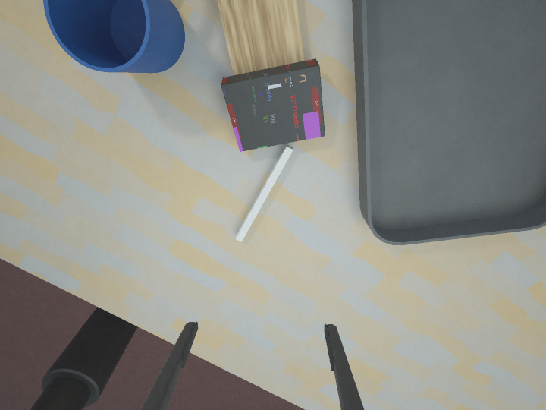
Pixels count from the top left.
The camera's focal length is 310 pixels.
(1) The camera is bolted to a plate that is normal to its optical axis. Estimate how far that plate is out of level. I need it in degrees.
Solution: 23
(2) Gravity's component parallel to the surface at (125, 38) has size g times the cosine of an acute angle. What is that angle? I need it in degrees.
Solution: 90
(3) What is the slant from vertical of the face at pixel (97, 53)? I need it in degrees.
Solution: 0
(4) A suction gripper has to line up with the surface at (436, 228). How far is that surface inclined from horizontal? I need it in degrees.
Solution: 88
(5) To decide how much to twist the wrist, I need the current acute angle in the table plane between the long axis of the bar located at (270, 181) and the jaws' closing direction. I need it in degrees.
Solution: 62
